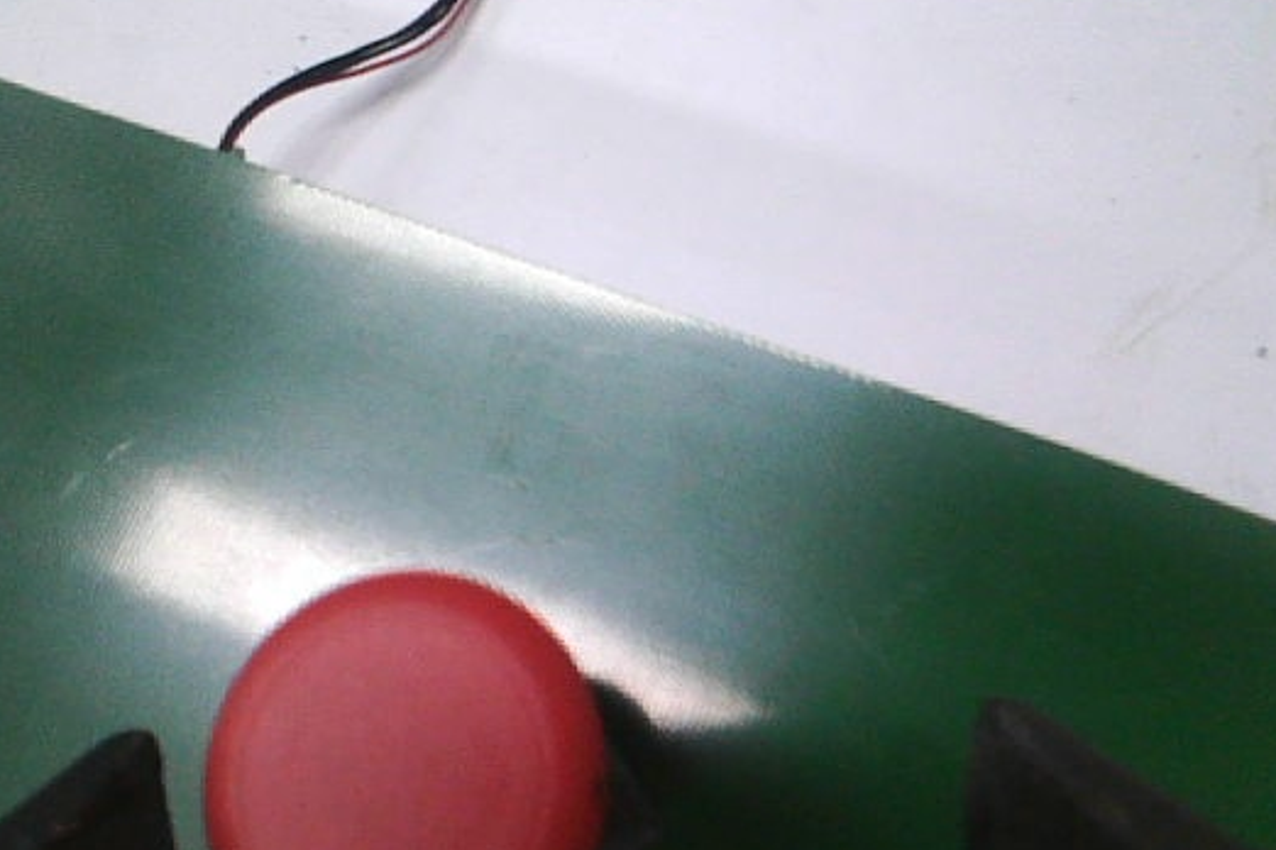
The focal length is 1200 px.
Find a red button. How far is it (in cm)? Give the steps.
Location: (409, 768)
Edge pixels: (206, 787), (605, 787)
Size in pixels = 605 - 206 = 399 px
Real size: about 3.5 cm
Distance = focal length * real size / size in pixels = 1200 * 3.5 / 399 = 10.5 cm
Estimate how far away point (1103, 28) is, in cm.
28.0
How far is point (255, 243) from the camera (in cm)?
20.7
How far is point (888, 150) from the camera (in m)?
0.278
